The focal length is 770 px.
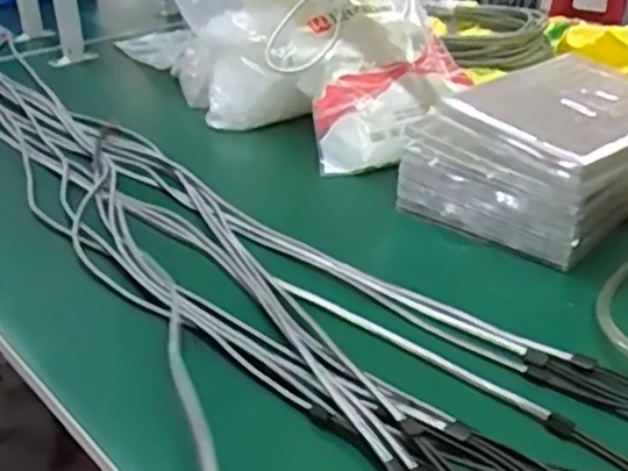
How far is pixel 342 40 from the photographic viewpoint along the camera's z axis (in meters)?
1.047

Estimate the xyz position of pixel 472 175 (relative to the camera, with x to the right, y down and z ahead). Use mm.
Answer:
(172, -65, 830)

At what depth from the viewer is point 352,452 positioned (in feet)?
1.823

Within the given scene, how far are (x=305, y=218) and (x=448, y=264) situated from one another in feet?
0.774

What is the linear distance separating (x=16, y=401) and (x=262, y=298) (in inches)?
43.32

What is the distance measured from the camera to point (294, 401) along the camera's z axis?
60.5 cm

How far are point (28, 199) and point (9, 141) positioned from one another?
0.187m

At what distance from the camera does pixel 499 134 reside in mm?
800

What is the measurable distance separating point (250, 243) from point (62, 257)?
21.4 centimetres

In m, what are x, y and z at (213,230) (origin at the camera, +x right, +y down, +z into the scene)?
(-0.111, -0.005, 0.844)

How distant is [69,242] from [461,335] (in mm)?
439

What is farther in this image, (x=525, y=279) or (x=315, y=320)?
(x=525, y=279)

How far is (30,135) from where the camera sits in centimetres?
109.0

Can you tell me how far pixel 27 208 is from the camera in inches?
36.92

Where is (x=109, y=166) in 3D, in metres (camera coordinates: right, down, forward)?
(-0.258, -0.087, 0.969)

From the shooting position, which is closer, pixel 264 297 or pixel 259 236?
pixel 264 297

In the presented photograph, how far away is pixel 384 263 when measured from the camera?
87.7 cm

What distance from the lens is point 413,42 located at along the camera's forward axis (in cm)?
109.1

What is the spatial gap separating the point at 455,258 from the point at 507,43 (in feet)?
2.012

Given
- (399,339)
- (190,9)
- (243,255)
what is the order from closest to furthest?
(399,339)
(243,255)
(190,9)

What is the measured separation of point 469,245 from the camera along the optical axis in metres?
0.848

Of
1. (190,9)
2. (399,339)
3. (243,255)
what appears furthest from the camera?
(190,9)

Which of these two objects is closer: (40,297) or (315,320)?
(315,320)
